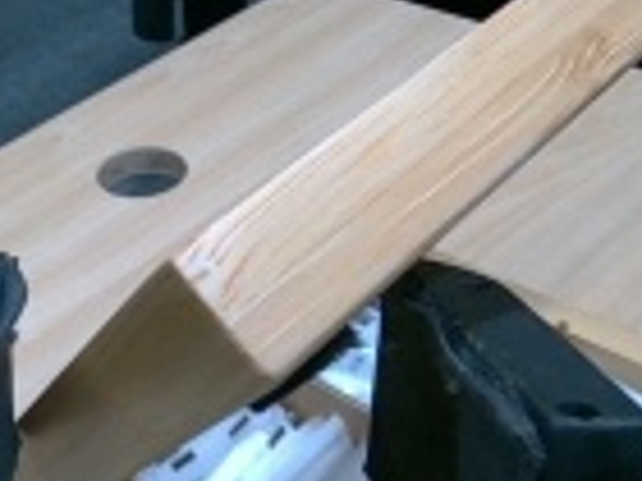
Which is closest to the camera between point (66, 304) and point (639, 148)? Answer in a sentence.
In the depth comparison of point (66, 304) and point (639, 148), the closer one is point (66, 304).

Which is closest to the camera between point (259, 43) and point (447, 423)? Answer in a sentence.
In the depth comparison of point (259, 43) and point (447, 423), the closer one is point (447, 423).

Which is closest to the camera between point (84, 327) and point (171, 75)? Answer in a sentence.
In the depth comparison of point (84, 327) and point (171, 75), the closer one is point (84, 327).

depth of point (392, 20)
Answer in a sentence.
Point (392, 20) sits 690 millimeters from the camera.

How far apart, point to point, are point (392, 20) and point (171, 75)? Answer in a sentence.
distance from point (392, 20) to point (171, 75) is roughly 154 millimeters

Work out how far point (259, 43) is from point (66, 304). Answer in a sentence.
The distance from point (259, 43) to point (66, 304) is 271 millimeters.

